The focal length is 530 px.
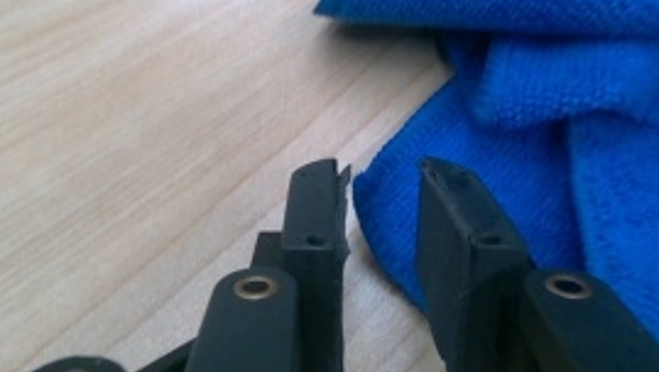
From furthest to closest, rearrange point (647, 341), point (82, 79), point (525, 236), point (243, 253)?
point (82, 79) > point (243, 253) > point (525, 236) > point (647, 341)

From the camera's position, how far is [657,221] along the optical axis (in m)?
0.104

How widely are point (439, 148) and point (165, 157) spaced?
0.072 m

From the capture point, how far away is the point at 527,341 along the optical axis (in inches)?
2.74

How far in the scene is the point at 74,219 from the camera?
0.135 m

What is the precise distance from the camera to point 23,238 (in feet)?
0.435

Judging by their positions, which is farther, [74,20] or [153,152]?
[74,20]

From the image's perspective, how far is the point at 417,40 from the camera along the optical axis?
161 millimetres

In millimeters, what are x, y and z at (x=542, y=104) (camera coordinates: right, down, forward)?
(44, -17, 110)

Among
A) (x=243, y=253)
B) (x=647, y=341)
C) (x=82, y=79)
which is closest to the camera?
(x=647, y=341)

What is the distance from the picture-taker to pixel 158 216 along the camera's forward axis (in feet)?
0.443

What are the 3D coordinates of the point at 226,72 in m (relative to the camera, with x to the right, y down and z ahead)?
(-0.030, -0.034, 0.156)

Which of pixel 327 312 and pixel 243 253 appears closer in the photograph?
pixel 327 312

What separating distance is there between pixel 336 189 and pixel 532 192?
49 millimetres

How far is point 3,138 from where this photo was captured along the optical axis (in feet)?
0.482

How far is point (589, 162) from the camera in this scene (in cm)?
11.2

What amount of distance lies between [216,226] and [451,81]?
0.247 feet

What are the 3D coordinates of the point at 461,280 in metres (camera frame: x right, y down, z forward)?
(0.019, 0.013, 0.077)

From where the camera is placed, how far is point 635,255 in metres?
0.100

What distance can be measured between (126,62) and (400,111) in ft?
0.274

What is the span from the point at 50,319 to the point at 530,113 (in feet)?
0.385

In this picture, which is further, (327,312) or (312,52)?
(312,52)

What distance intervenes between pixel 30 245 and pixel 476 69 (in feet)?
0.399
